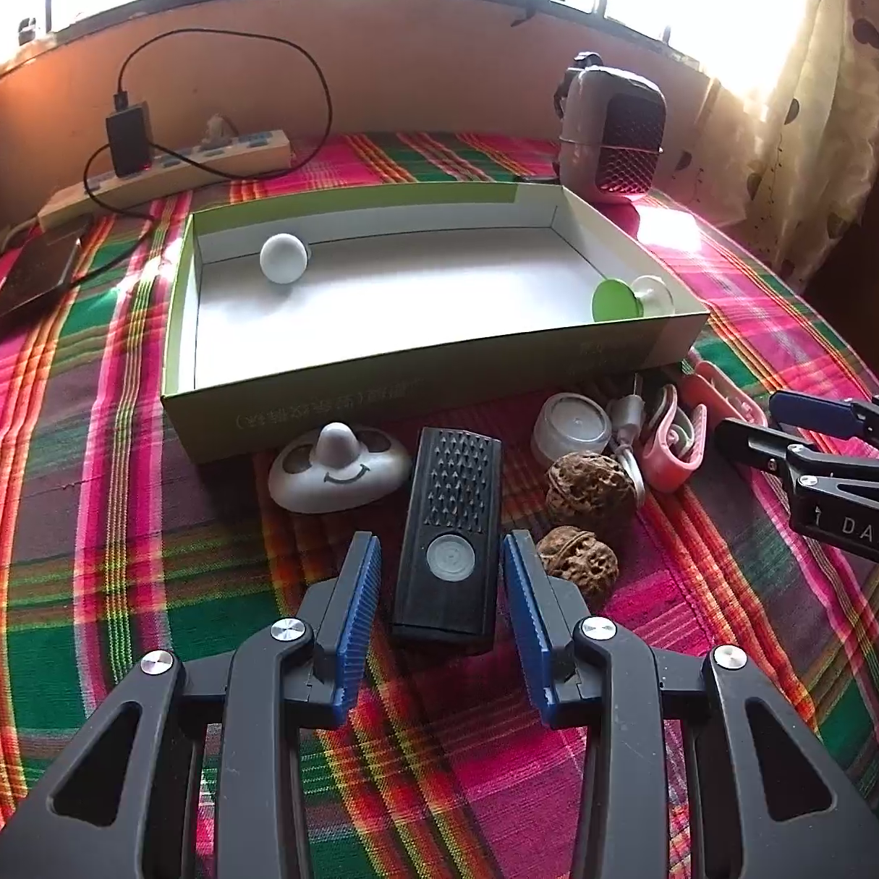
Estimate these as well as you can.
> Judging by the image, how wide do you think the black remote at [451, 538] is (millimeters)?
~25 millimeters
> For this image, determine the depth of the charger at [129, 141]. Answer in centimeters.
~26.2 centimeters
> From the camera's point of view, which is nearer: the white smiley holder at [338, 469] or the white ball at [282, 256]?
The white smiley holder
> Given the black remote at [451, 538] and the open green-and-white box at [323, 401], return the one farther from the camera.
The open green-and-white box
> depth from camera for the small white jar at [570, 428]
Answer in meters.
~0.150 meters
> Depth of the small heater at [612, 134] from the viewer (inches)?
~11.4 inches
